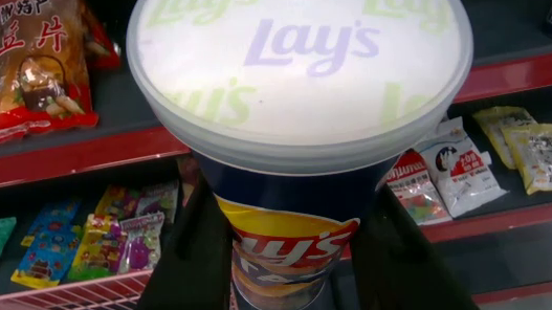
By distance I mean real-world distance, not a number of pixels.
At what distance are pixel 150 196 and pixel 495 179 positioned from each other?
0.821 m

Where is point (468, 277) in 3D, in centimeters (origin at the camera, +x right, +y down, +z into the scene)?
(58.0, 36.8, 103.2)

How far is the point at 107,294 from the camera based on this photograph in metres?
0.518

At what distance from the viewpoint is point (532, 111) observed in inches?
35.21

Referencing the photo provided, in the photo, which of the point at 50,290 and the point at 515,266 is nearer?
the point at 50,290

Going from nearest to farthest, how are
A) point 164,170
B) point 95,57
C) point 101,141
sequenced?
point 101,141, point 95,57, point 164,170

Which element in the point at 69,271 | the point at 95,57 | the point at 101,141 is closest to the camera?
the point at 101,141

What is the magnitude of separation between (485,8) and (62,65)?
0.587 m

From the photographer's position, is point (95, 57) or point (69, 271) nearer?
point (95, 57)

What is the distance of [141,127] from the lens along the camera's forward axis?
0.410 meters

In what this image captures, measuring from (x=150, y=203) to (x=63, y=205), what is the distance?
0.235 m

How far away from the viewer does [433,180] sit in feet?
2.567

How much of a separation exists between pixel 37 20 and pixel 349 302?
1.002 meters

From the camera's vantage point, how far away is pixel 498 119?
886mm

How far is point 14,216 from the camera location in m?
0.864

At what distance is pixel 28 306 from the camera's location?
1.683 ft

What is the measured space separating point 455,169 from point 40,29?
2.653ft

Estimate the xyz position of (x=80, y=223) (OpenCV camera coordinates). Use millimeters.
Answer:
(-479, 168, 805)

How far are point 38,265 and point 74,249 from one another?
79 millimetres

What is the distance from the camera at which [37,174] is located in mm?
426

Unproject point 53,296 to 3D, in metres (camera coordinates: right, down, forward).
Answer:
(-0.342, 0.218, 0.499)

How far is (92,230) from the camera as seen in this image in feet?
2.544

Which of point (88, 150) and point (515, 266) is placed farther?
point (515, 266)
